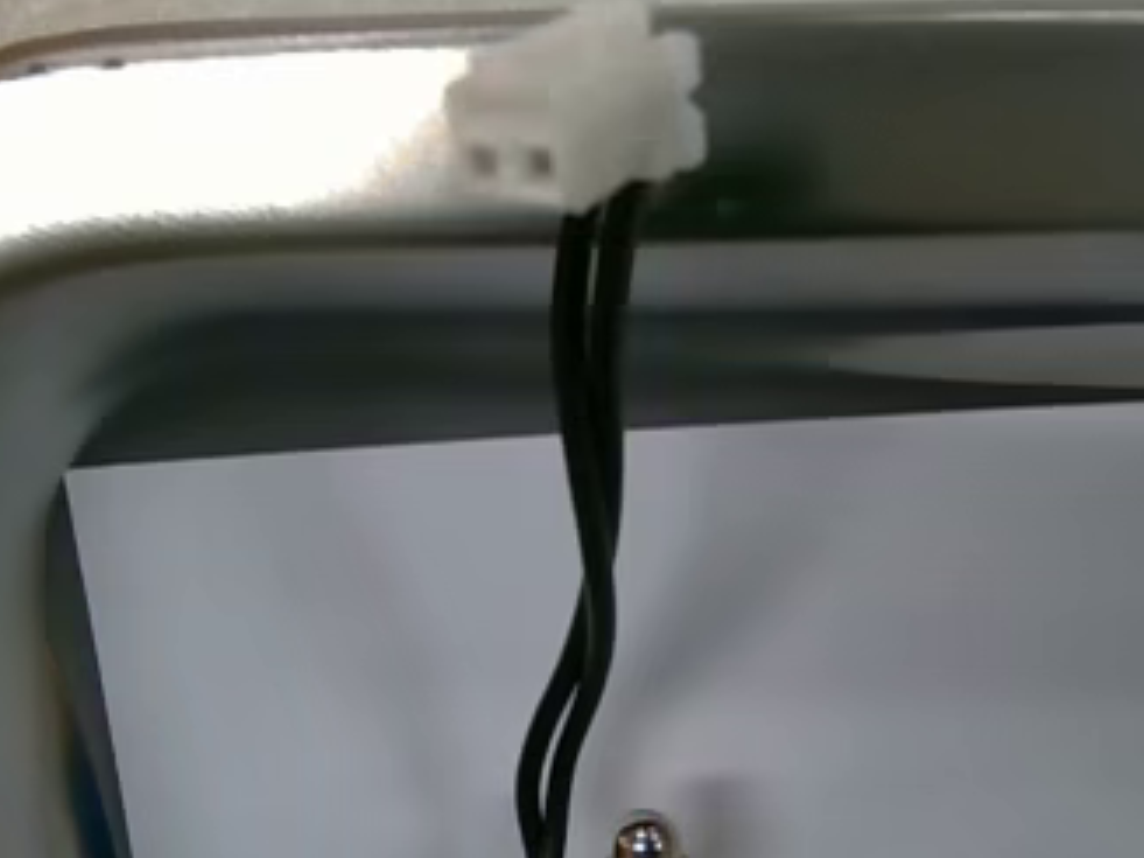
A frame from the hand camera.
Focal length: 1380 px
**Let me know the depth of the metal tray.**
2.8in.

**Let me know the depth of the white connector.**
2.7in.

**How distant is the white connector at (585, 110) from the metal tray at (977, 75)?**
0.8in.

